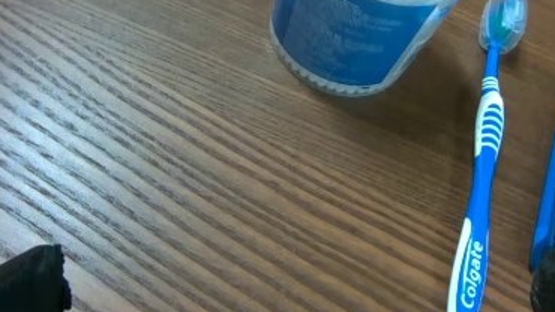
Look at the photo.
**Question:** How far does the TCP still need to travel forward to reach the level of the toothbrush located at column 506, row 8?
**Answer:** Approximately 189 millimeters.

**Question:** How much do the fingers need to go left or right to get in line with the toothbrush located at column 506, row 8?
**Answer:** Right: 111 millimeters.

